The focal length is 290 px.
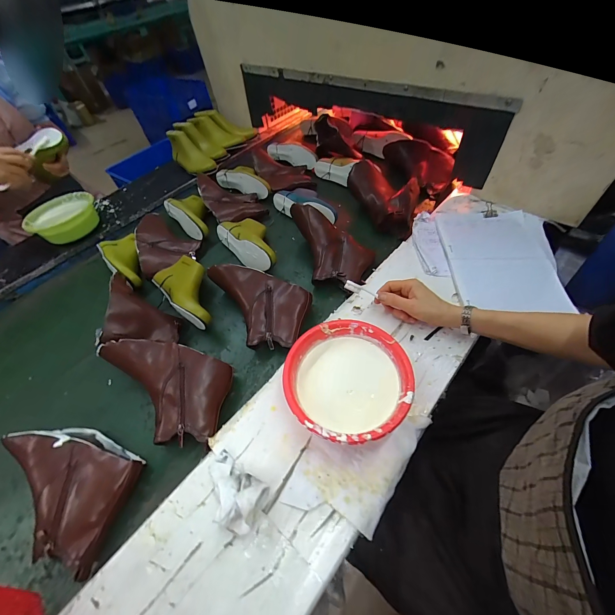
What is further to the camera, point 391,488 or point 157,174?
point 157,174

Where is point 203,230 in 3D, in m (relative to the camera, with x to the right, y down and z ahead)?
(-0.287, -0.211, 0.796)

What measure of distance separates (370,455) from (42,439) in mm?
524

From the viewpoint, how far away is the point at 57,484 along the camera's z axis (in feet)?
1.473

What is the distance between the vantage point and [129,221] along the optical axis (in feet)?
2.996

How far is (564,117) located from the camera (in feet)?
1.886

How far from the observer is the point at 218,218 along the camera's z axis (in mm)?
860

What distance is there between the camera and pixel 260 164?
99.1cm

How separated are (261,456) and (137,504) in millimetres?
214

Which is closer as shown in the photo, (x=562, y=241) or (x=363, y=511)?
(x=363, y=511)

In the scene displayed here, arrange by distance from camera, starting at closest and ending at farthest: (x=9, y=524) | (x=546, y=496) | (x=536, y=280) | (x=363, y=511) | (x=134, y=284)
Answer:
(x=546, y=496) < (x=363, y=511) < (x=9, y=524) < (x=536, y=280) < (x=134, y=284)

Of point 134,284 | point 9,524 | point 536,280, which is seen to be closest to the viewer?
point 9,524

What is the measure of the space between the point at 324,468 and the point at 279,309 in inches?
11.95

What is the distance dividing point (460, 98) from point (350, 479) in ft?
2.680

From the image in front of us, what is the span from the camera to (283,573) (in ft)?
1.198

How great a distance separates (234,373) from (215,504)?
22.3 centimetres

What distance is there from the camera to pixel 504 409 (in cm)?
49.8

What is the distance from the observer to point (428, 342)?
0.538 meters

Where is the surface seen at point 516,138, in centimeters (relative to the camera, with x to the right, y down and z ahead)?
(46.2, -37.2, 63.7)

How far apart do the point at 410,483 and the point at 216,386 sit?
0.362m

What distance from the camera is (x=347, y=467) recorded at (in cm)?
42.5

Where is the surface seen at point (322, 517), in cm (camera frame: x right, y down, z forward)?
(2.1, 28.6, 39.3)

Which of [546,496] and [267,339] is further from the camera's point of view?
[267,339]
